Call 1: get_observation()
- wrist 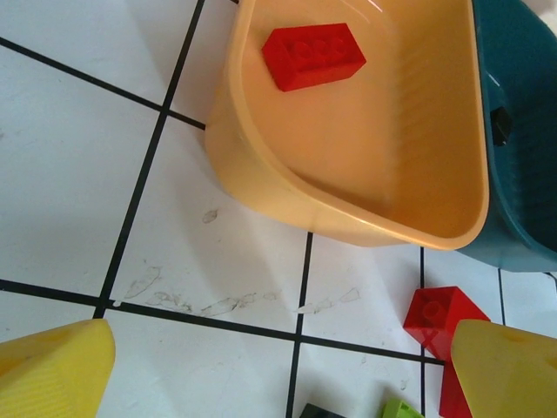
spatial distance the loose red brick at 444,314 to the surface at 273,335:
0.108 m
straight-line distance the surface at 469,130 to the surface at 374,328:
0.137 m
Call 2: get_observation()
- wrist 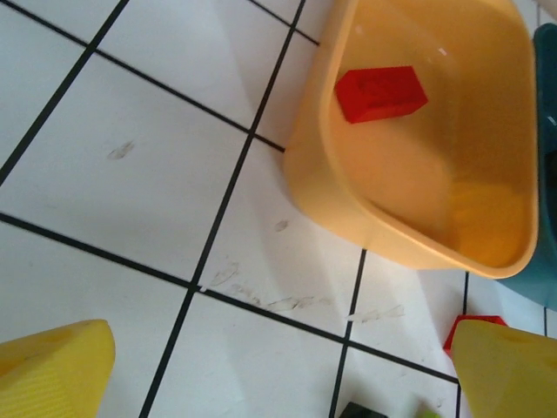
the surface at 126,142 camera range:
0.182 m
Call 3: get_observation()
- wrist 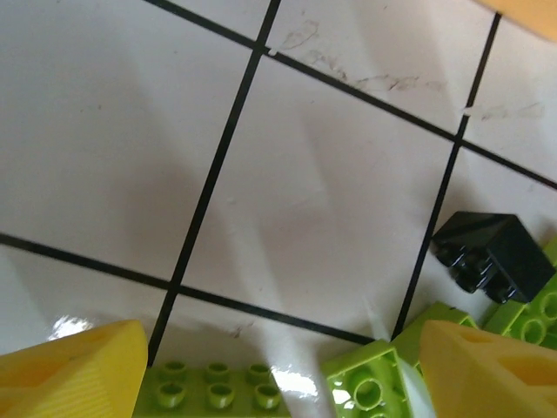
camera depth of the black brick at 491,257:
0.129 m
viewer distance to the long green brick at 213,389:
0.117 m
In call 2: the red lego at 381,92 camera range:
0.245 m
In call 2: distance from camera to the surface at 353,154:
0.244 m
